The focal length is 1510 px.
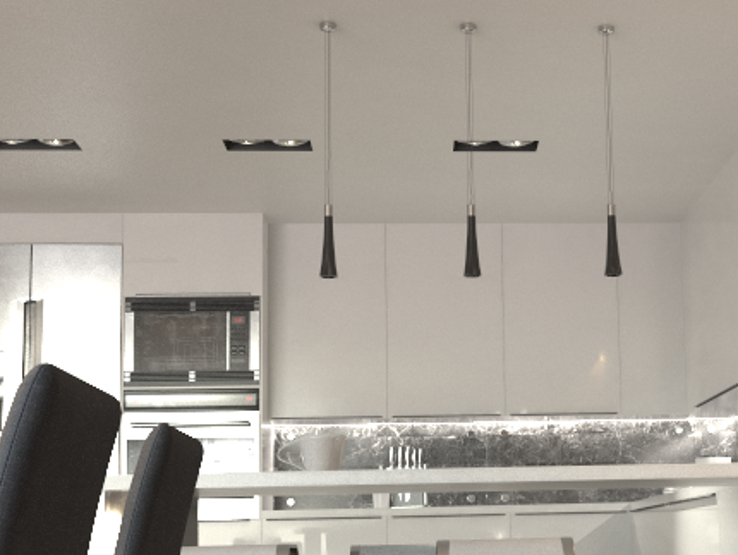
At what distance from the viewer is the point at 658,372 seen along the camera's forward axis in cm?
787

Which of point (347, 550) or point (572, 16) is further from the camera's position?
point (347, 550)

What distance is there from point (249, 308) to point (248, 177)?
2.90 ft

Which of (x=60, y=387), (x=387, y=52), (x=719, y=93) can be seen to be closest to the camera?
(x=60, y=387)

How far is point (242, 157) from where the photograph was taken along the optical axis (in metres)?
6.76

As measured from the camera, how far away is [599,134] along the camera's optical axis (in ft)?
20.8

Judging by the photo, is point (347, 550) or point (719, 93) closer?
point (719, 93)

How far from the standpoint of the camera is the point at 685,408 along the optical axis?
308 inches

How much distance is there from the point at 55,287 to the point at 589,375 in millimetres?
2734

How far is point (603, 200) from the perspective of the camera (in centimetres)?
750

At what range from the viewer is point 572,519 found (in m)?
7.49

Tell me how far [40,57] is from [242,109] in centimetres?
86

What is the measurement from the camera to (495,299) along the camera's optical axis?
7.97 metres

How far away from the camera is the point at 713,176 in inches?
276

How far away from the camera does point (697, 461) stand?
296 inches

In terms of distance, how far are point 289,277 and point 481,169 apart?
59.8 inches

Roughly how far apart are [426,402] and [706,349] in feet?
4.95

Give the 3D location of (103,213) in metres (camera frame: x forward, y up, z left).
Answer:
(7.85, 0.31, 1.31)

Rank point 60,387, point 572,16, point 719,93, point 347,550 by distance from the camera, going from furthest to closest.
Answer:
point 347,550 > point 719,93 > point 572,16 > point 60,387

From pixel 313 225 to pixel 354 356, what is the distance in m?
0.73

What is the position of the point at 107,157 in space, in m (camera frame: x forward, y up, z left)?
(6.78, 0.52, 1.11)

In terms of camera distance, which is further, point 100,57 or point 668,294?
point 668,294

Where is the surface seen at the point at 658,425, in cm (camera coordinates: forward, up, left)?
(814, -81, -158)
